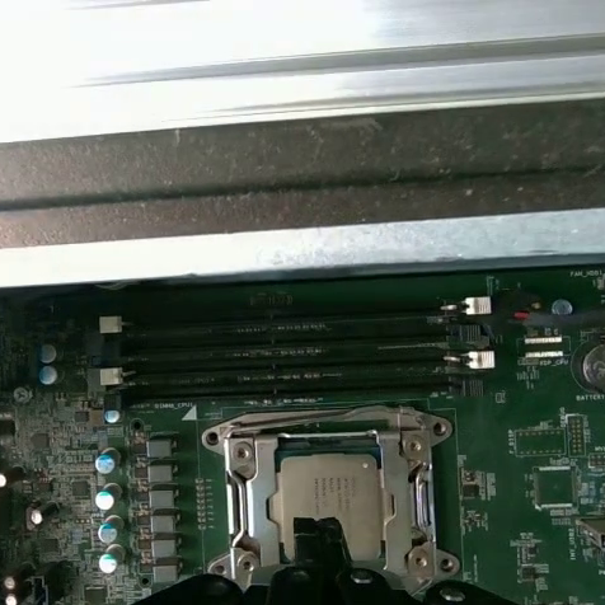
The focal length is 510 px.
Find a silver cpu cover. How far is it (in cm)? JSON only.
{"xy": [356, 467], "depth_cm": 20.0}
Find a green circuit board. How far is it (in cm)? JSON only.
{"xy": [545, 451], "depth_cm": 20.4}
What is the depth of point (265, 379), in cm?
20.9
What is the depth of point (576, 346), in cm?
20.4
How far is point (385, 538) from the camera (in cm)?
19.9
